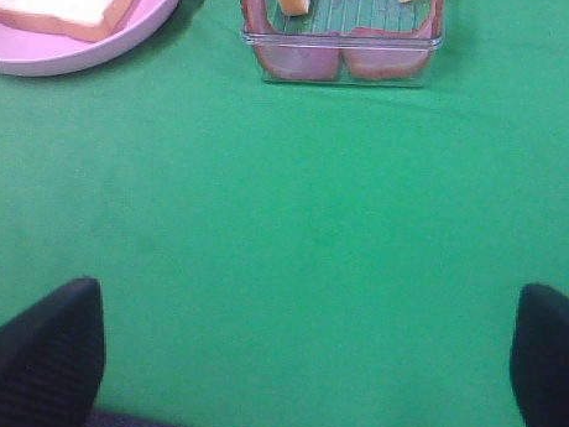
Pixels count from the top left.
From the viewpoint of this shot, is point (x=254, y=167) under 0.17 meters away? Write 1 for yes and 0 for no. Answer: 0
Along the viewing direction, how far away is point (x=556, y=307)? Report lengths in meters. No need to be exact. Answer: 0.11 meters
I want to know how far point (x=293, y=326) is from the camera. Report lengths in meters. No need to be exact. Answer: 0.34 meters
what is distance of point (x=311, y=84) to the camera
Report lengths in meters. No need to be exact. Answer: 0.43 meters
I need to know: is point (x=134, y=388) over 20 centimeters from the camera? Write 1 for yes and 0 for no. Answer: 1
